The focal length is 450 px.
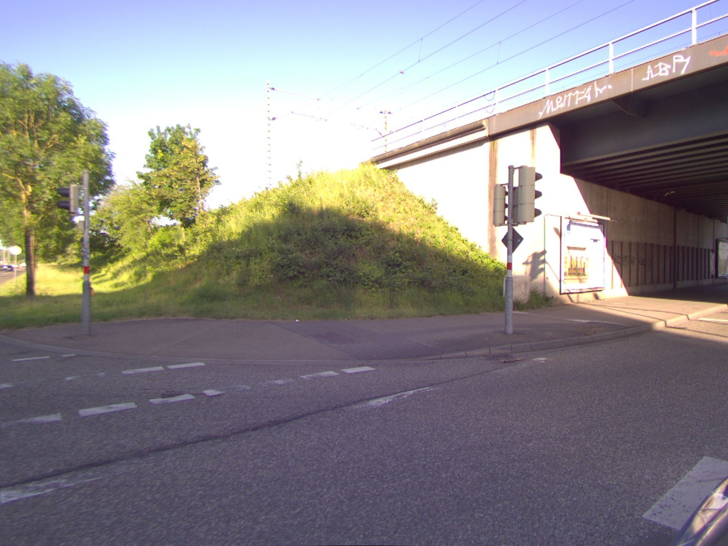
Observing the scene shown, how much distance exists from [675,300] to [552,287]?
224 inches

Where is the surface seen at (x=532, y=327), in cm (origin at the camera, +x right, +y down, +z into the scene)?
(382, 119, 1028)

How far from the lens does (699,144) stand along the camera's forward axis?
15.1m

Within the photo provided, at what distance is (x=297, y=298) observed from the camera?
530 inches

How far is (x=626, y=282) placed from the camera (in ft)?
66.4

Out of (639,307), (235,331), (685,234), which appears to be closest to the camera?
(235,331)

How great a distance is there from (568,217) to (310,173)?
467 inches

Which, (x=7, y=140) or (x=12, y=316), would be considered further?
(x=7, y=140)

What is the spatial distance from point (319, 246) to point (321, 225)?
1.14m

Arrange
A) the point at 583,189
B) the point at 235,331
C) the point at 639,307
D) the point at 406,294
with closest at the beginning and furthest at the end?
1. the point at 235,331
2. the point at 406,294
3. the point at 639,307
4. the point at 583,189

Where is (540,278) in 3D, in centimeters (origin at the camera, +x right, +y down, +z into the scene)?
(619, 17, 1591)

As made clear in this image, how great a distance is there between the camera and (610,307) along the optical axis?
1451 cm

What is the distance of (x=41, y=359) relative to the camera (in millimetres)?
7356

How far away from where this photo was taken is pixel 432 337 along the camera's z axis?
30.3 feet

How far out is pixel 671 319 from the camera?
41.2 feet

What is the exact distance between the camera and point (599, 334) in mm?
9772

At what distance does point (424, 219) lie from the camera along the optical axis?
18800mm

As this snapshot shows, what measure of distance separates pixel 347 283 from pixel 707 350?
29.6ft

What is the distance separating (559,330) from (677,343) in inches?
87.4

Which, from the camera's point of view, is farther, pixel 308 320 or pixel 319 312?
pixel 319 312

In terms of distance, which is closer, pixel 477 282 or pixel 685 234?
pixel 477 282

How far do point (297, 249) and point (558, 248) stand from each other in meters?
9.33

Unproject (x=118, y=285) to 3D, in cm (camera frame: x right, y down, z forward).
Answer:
(-1389, 68, 2543)
